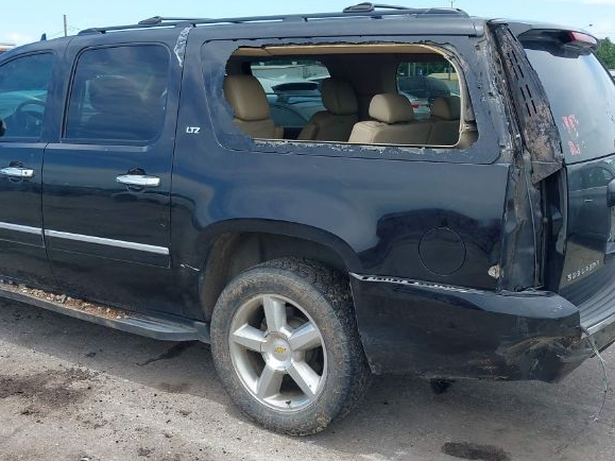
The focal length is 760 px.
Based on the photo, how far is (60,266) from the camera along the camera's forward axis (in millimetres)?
4405

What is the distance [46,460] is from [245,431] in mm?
938

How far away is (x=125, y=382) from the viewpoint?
435 centimetres

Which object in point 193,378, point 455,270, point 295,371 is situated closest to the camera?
point 455,270

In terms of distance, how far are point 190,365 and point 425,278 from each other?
2.01 meters

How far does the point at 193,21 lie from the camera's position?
406 cm

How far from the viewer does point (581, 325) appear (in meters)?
3.09

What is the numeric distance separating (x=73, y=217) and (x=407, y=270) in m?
2.03

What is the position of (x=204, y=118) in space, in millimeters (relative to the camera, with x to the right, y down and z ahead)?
(-515, -560, 3782)

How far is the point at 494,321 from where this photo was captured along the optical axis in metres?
3.02

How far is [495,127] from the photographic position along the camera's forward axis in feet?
9.92

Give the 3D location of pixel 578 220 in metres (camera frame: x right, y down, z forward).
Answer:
(1.16, -0.04, 3.21)

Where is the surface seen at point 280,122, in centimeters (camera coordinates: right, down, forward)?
(-17, -69, 483)

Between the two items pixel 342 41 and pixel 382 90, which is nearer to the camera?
pixel 342 41

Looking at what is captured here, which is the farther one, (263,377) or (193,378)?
(193,378)

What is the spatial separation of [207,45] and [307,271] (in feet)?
4.21

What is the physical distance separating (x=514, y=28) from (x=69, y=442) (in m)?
2.80

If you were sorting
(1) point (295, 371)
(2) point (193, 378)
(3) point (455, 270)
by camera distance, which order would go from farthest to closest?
(2) point (193, 378), (1) point (295, 371), (3) point (455, 270)

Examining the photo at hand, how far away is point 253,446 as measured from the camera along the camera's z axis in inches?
142

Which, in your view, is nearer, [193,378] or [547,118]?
[547,118]

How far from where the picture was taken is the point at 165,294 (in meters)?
4.02

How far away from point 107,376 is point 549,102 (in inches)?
113

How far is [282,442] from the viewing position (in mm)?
3656
